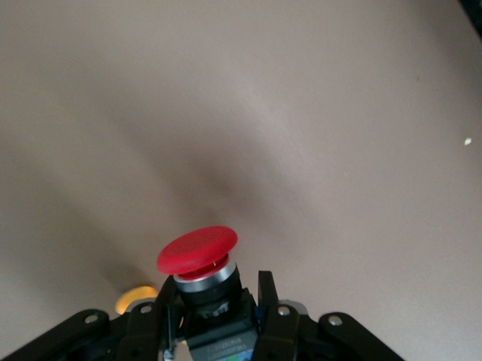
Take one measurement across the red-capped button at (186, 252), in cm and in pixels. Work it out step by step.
True size ≈ 3.8 cm
Edge pixels: (156, 261), (237, 239)
Size in pixels = sqrt((237 - 156)^2 + (261 - 239)^2) = 84 px
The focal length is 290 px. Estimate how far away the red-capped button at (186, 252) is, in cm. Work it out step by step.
Distance = focal length * true size / size in pixels = 290 * 3.8 / 84 = 13.1 cm
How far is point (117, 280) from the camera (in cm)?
30.2
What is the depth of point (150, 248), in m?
0.296
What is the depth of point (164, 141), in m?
0.277
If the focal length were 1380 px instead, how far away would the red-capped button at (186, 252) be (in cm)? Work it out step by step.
Distance = focal length * true size / size in pixels = 1380 * 3.8 / 84 = 62.4 cm
